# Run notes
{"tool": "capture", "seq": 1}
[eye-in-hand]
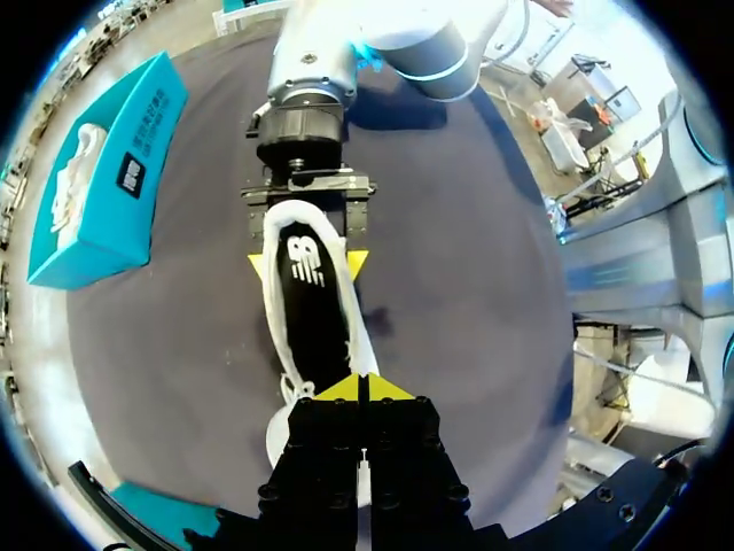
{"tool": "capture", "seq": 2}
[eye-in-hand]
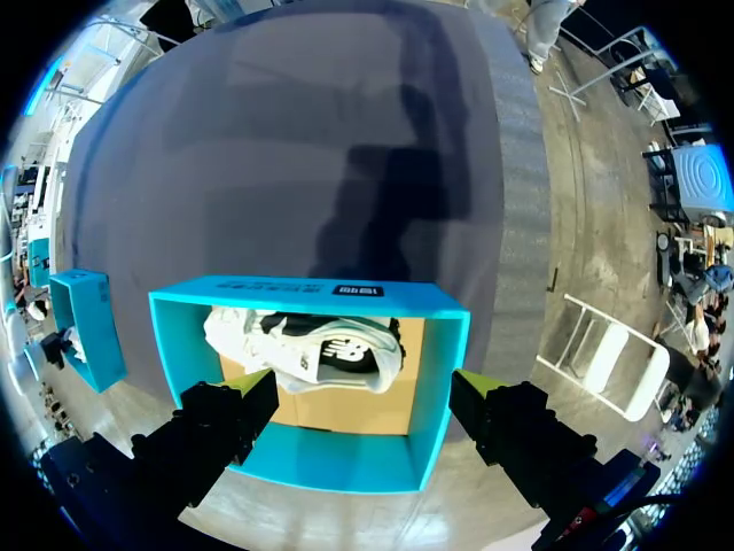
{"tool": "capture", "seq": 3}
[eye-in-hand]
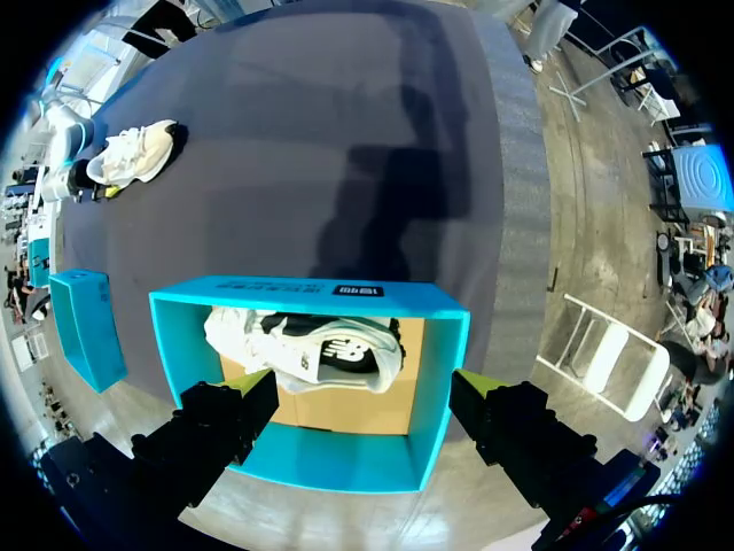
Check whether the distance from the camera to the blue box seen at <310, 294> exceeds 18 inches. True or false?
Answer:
false
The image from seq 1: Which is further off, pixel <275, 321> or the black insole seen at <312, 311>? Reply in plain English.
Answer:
The black insole seen at <312, 311>, it's more distant.
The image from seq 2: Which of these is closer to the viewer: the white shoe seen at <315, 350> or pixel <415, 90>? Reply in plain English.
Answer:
The nearer one is the white shoe seen at <315, 350>.
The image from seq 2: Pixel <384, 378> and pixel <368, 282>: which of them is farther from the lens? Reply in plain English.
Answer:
Pixel <368, 282> lies farther out.
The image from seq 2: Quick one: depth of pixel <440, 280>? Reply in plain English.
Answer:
It's roughly 13.5 inches from the lens.
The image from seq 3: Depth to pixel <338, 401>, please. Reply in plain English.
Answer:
Its depth is about 14.9 inches.
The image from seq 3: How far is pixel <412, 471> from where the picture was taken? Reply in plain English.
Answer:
Its depth is about 11.7 inches.
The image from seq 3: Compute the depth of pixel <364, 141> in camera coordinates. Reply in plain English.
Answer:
Close to 12.3 inches.
